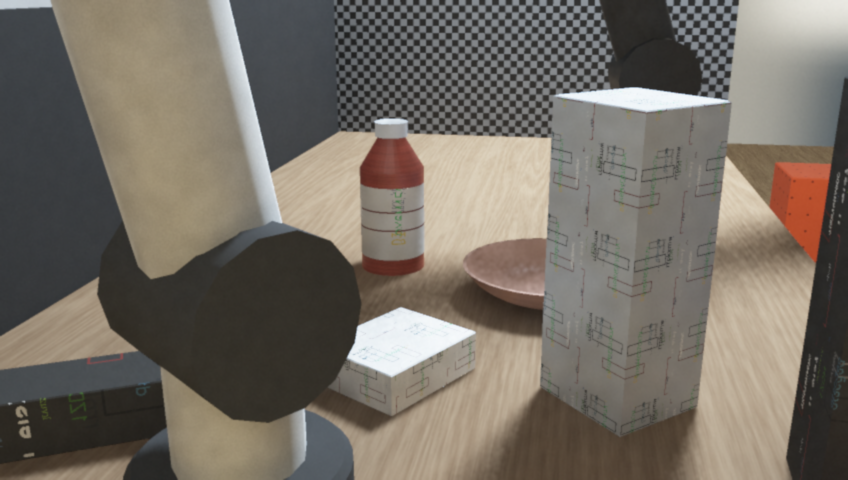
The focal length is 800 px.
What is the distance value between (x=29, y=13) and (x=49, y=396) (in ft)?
1.11

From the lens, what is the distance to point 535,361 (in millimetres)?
576

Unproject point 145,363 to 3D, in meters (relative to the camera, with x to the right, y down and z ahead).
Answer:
(-0.171, 0.076, 0.492)

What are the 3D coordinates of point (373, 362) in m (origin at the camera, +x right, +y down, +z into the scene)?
(-0.032, 0.078, 0.511)

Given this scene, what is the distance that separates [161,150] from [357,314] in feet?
0.38

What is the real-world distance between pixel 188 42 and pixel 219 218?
0.07 metres

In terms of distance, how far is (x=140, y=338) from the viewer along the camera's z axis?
35.5 cm

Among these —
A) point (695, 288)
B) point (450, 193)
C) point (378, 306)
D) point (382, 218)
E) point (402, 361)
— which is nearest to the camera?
point (695, 288)

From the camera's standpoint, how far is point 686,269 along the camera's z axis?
0.47 metres

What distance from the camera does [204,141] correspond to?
313mm

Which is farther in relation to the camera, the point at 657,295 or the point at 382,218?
the point at 382,218

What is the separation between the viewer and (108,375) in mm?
477

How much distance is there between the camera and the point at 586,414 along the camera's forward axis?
50.2 centimetres

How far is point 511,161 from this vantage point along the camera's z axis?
4.023 feet

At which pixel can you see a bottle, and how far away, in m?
[392, 203], 0.725 m

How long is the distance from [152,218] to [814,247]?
2.82m

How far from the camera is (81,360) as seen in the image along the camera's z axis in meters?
0.50
